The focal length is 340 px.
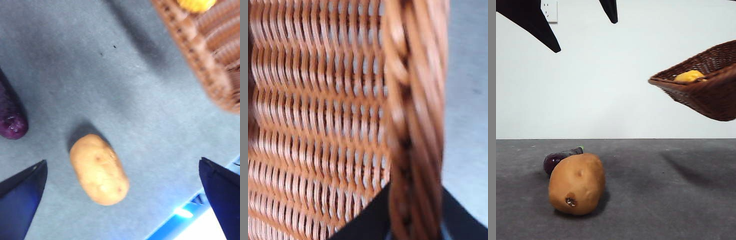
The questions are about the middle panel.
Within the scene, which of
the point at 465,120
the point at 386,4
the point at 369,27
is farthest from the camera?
the point at 465,120

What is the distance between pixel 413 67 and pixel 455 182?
0.252 meters

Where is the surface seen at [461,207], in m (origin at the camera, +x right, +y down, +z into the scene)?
(0.027, 0.026, 0.099)

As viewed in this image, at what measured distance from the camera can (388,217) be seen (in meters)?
0.093

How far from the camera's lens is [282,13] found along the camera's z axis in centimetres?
19.1

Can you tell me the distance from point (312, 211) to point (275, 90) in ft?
0.229

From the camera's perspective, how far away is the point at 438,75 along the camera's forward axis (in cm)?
8.2

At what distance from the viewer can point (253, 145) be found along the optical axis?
0.710 feet

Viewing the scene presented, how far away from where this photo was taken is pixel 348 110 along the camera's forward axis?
0.574 ft

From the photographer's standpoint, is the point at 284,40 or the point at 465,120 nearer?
the point at 284,40

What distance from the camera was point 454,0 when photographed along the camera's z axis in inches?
11.63

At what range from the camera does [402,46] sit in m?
0.084

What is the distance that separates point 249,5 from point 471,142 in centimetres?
20.8

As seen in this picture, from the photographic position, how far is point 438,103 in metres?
0.083

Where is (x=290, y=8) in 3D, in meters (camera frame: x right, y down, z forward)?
(-0.040, -0.058, 0.187)

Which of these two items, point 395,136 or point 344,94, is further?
point 344,94

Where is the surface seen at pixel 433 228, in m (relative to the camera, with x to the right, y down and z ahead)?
(0.017, 0.029, 0.091)

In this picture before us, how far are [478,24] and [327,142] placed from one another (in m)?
0.188

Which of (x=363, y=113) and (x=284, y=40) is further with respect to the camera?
(x=284, y=40)

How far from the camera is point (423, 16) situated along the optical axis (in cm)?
8.0

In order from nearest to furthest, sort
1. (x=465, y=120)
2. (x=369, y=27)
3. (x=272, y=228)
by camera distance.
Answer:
1. (x=369, y=27)
2. (x=272, y=228)
3. (x=465, y=120)

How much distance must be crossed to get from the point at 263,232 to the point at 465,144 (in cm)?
18.1

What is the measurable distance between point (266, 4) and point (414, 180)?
150mm
